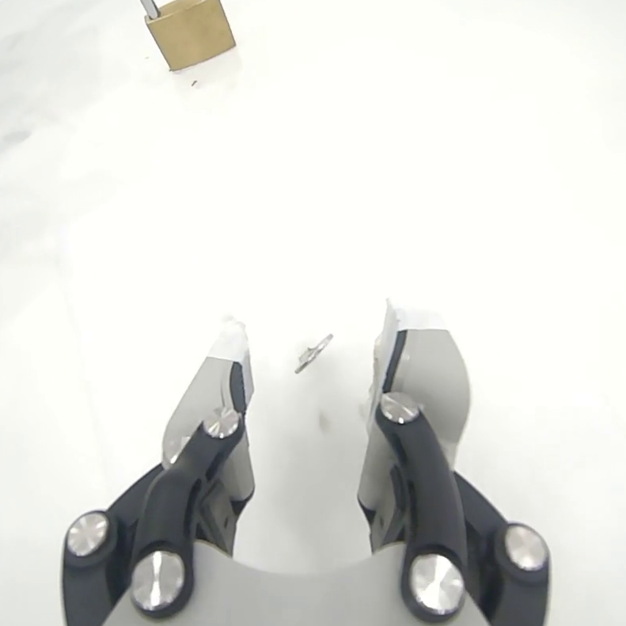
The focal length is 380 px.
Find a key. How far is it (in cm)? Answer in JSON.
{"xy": [314, 350], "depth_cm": 16.2}
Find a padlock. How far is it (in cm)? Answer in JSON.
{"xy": [187, 24], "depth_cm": 21.3}
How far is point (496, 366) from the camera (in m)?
0.15
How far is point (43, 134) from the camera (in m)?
0.25
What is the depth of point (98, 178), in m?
0.22
